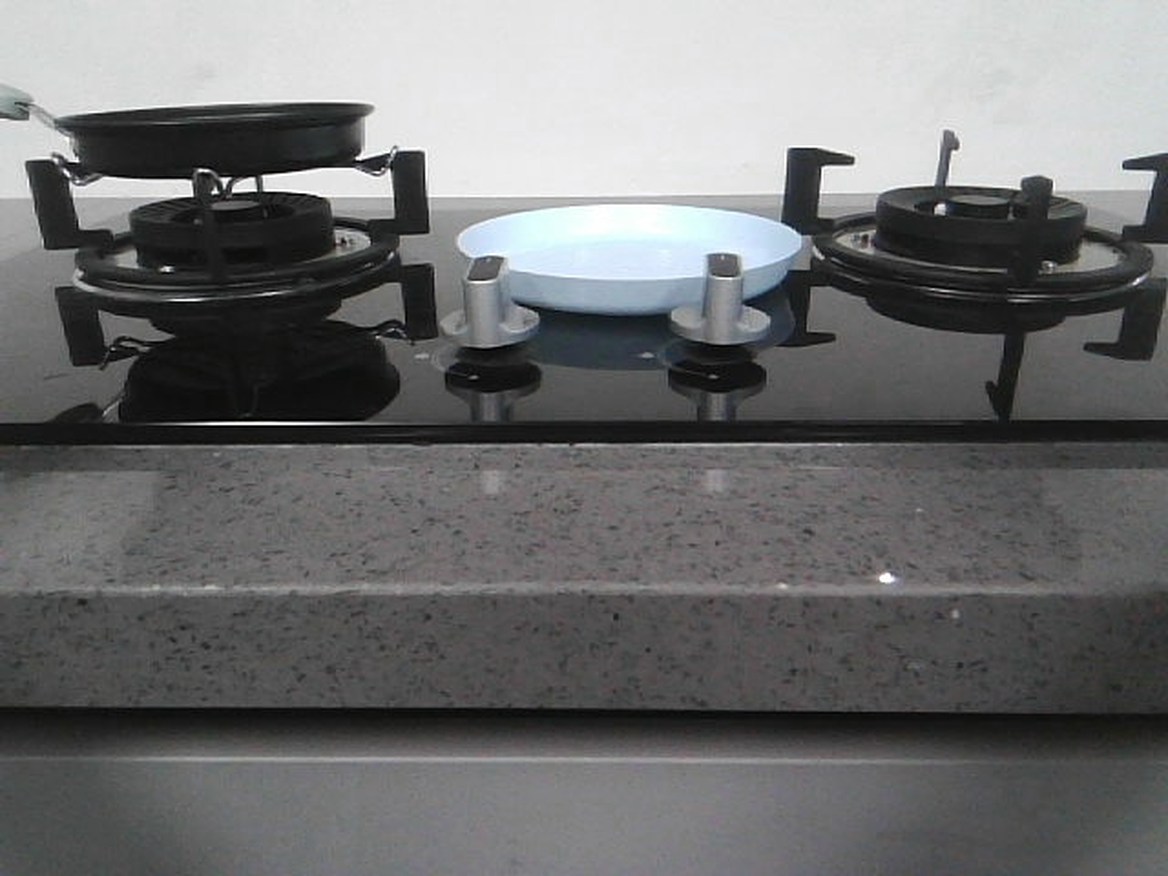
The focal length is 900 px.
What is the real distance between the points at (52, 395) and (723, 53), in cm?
70.0
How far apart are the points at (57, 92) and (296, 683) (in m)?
0.737
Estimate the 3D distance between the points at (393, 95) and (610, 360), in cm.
46.2
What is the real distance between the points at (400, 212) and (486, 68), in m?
0.272
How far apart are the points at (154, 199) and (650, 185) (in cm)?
44.0
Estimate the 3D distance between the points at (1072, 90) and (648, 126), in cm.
35.5
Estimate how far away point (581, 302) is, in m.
0.414
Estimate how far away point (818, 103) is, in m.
0.756
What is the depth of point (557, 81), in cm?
75.5
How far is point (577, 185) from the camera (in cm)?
78.4
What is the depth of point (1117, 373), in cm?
83.9
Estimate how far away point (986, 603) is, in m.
0.233
